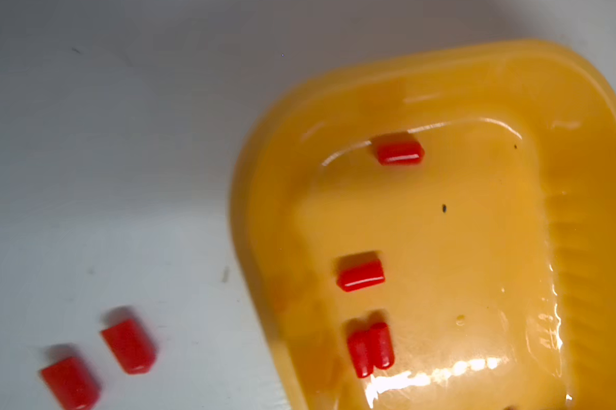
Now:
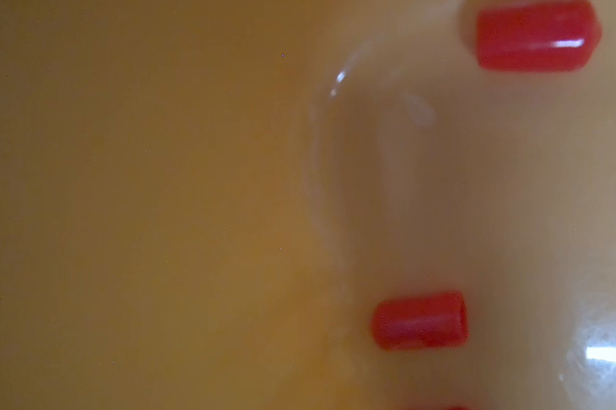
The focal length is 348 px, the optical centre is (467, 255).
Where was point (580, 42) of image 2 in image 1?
[417, 155]
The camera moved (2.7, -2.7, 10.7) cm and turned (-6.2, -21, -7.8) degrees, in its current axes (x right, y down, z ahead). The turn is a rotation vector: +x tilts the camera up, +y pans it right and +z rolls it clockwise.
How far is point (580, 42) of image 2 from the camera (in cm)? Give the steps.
Match in image 1: (417, 155)
Lens distortion: small, but non-square pixels can throw off triangulation
Depth by eye: about 6.8 cm
